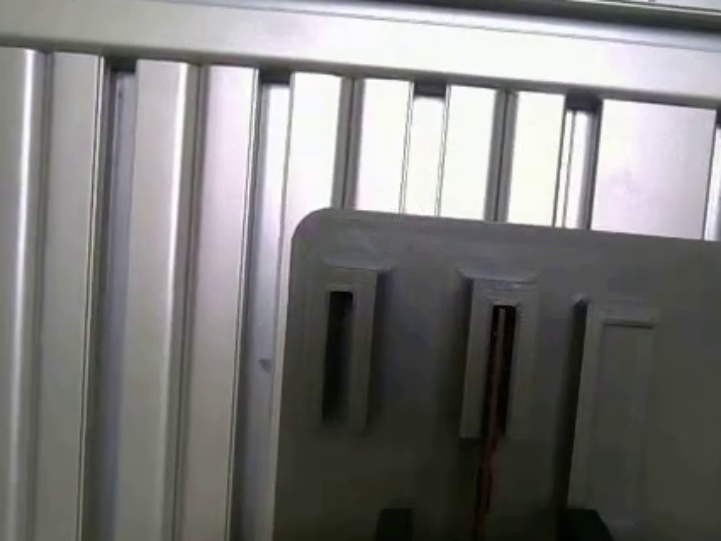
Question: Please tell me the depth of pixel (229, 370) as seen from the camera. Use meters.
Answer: ~0.178 meters

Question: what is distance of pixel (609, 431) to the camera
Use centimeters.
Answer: ~15.5 centimeters

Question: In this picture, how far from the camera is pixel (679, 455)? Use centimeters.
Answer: ~15.8 centimeters

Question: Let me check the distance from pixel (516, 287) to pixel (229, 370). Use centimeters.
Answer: ~7.8 centimeters

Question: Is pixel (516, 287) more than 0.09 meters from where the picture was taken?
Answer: Yes

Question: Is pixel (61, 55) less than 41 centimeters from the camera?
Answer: Yes

